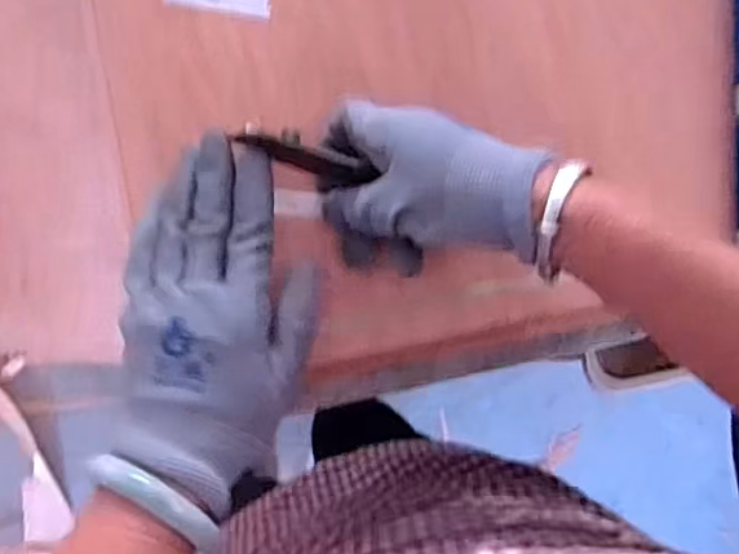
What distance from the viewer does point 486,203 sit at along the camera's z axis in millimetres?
317

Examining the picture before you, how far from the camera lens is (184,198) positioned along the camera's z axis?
0.353 metres

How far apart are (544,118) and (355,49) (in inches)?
4.65

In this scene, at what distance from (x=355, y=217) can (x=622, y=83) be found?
0.189m

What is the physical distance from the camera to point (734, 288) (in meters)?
0.296

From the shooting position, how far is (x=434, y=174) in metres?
0.329

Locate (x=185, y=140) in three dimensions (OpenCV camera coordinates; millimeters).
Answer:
(-99, -74, 383)

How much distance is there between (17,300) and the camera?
110.1 centimetres

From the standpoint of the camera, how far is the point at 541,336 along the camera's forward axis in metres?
0.447

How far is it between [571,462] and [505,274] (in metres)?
1.001

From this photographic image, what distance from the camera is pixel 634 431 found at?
1258 millimetres

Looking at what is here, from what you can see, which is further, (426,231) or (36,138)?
(36,138)

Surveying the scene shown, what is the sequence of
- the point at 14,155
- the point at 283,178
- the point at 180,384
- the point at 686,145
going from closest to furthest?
the point at 180,384 → the point at 283,178 → the point at 686,145 → the point at 14,155

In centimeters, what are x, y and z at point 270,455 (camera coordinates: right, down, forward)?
(-16.4, 29.3, 121.1)

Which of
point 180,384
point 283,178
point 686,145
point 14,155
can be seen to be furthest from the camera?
point 14,155

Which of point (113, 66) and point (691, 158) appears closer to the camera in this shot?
point (113, 66)

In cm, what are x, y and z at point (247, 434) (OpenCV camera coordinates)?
(-5.7, 7.3, 34.2)

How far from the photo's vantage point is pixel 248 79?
392 millimetres

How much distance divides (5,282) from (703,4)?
101.2 cm

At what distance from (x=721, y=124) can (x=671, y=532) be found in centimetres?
100.9

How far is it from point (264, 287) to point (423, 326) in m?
0.106

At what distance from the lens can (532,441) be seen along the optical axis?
4.250 ft

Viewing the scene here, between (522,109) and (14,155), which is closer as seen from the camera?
(522,109)
